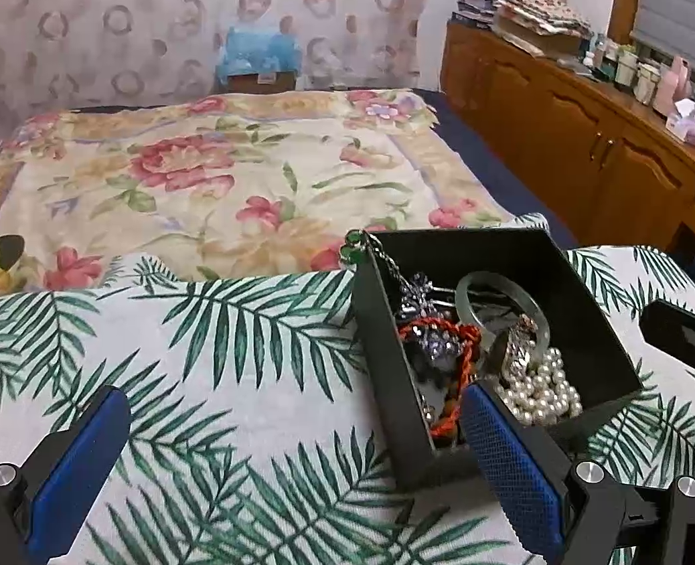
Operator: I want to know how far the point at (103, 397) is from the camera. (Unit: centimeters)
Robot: 9.2 centimeters
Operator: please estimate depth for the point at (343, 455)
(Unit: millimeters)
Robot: 192 millimeters
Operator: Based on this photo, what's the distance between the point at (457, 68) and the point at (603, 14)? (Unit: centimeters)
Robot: 83.9 centimeters
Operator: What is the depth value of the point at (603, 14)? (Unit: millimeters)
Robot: 1290 millimeters
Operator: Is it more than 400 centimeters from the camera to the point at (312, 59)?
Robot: no
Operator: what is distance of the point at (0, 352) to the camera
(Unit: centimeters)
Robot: 19.3 centimeters
